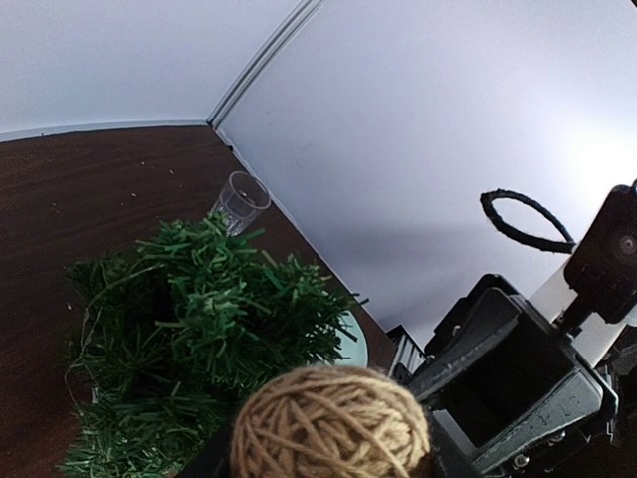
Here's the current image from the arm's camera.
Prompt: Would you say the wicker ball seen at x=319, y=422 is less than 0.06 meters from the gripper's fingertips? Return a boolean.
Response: true

